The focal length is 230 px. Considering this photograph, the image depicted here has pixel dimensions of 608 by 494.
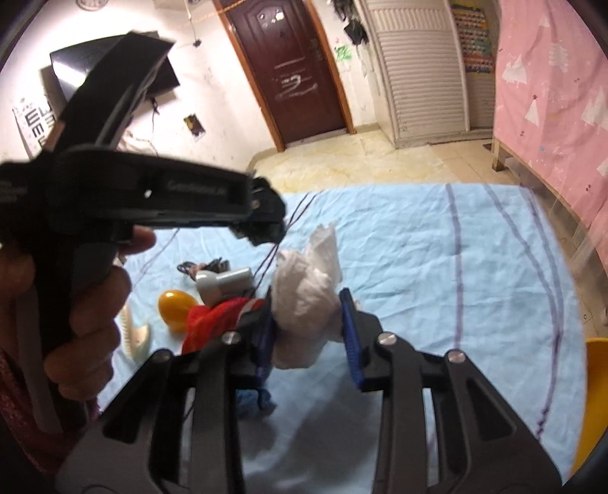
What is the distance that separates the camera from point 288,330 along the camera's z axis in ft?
0.31

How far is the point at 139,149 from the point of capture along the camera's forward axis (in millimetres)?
989

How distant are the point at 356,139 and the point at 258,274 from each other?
2.30 metres

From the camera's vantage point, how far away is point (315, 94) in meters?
2.10

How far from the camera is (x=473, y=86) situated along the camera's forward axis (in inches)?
50.61

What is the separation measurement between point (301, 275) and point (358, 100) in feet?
8.16

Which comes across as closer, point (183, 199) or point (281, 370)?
point (183, 199)

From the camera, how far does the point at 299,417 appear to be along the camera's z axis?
0.11 meters

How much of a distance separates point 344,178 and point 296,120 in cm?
109.6

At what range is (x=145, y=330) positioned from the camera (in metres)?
0.18

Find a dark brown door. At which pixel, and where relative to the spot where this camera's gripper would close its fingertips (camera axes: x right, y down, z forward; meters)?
(292, 68), offset (-0.158, -1.780, 1.787)

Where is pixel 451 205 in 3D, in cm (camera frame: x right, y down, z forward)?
(13.4, -3.2, 18.8)

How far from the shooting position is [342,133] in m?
2.35

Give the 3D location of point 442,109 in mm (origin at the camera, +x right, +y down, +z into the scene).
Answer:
(1117, -1079, 1481)

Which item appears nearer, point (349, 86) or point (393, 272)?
point (393, 272)

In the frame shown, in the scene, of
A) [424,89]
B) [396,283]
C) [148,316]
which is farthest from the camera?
[424,89]

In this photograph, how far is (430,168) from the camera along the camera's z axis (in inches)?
58.04

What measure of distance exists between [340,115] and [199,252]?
2.43 meters
